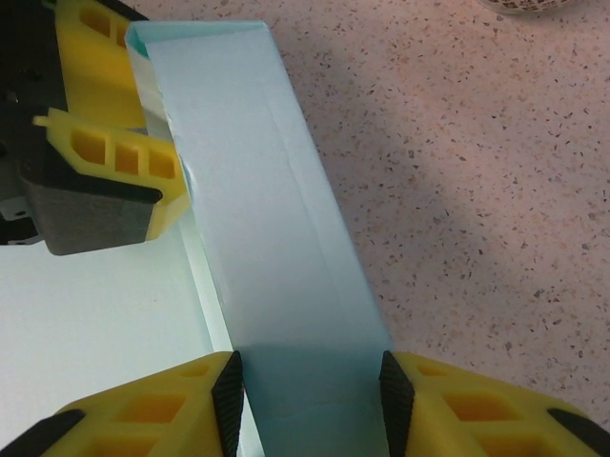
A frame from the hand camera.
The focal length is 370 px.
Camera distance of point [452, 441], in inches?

2.1 in

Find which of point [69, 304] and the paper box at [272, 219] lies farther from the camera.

point [69, 304]

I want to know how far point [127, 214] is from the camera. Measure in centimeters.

12.2 cm

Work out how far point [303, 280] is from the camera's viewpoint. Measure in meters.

0.099 m

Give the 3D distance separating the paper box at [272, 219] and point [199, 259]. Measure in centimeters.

10.6 cm

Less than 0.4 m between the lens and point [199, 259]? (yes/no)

yes

